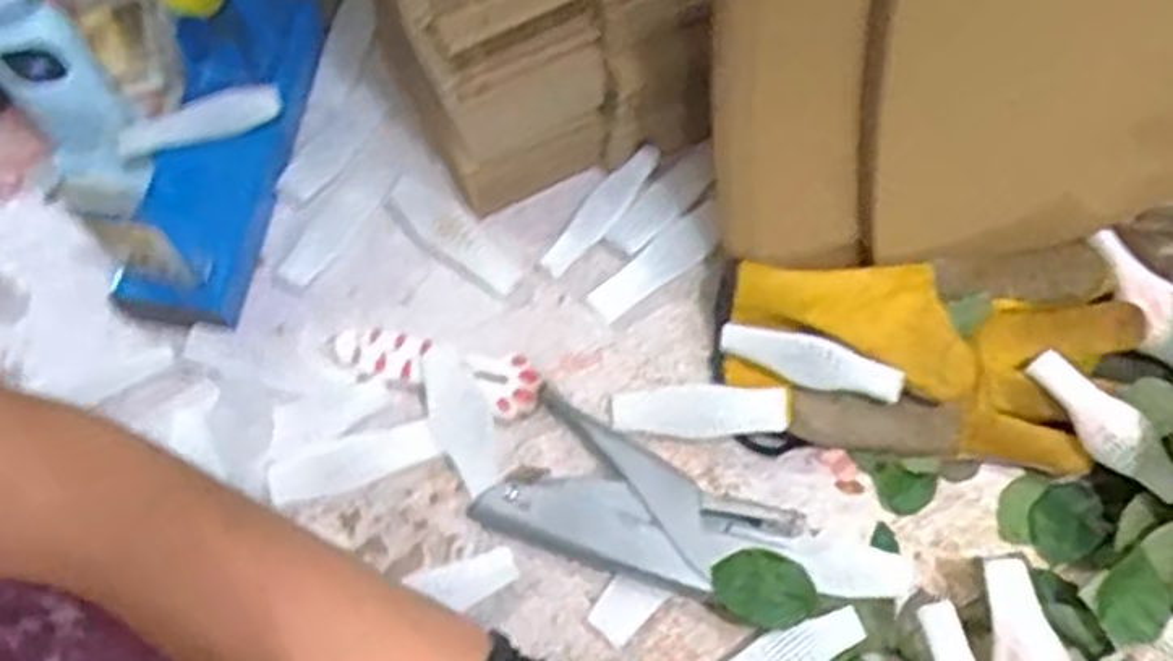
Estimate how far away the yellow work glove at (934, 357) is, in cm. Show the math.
Opposite edges: (727, 294), (1136, 349)
True span ~ 21.0 cm
Span in the image = sqrt((1136 - 727)**2 + (349 - 294)**2) = 413 px
Focal length ~ 1080 px
Distance from the camera = focal length * true span / span in the image = 1080 * 21.0 / 413 = 54.9 cm
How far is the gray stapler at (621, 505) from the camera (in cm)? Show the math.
Opposite edges: (537, 396), (791, 529)
True span ~ 14.1 cm
Span in the image = sqrt((791 - 537)**2 + (529 - 396)**2) = 287 px
Distance from the camera = focal length * true span / span in the image = 1080 * 14.1 / 287 = 53.1 cm
